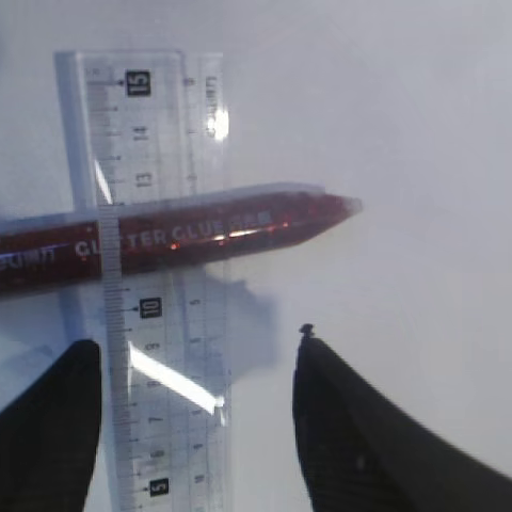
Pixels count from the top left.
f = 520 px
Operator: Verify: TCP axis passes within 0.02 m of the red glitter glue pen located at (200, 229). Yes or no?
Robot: No.
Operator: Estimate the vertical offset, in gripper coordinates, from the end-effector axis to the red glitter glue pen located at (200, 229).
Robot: Up: 0.032 m.
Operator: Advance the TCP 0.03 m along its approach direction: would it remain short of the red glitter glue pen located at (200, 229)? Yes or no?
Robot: No.
